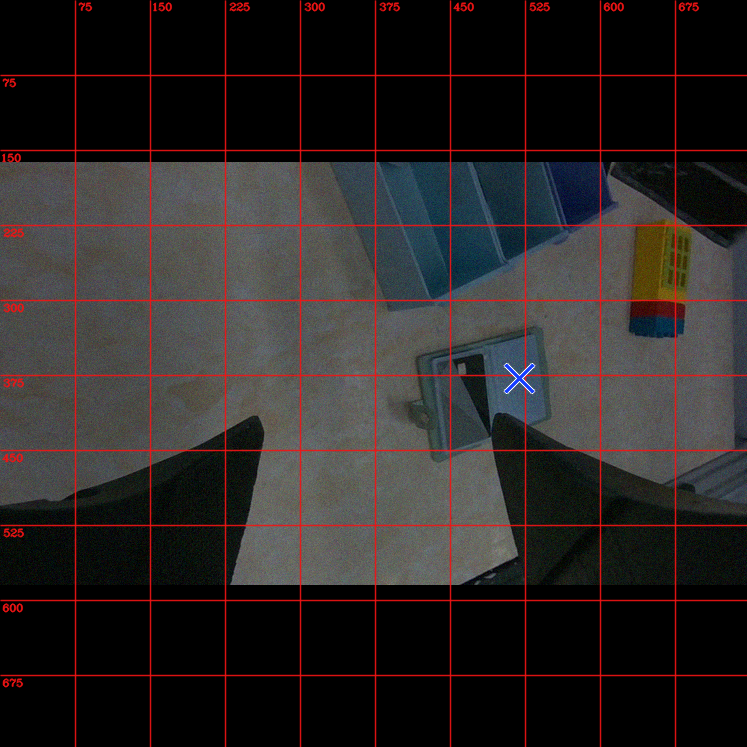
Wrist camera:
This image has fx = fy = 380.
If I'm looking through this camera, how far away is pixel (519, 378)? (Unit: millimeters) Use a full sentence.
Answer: Seen from the camera, pixel (519, 378) lies at a depth of 401 millimeters.
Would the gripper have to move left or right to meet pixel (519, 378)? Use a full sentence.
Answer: With the gripper as reference, pixel (519, 378) sits to the right.
